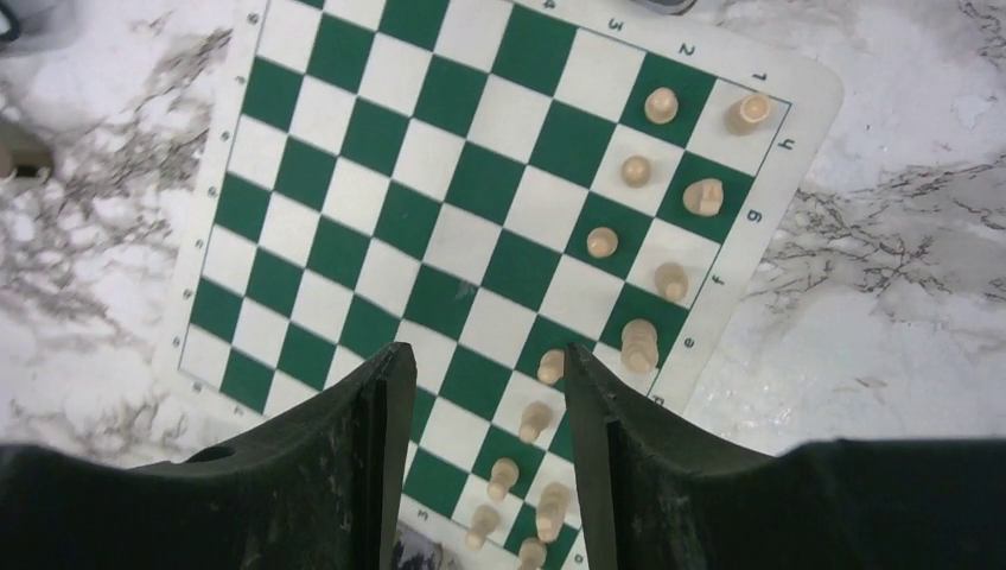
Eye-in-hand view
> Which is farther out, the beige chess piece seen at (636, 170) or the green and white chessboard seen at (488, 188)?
green and white chessboard
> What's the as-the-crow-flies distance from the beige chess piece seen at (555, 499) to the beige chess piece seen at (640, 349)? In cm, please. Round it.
10
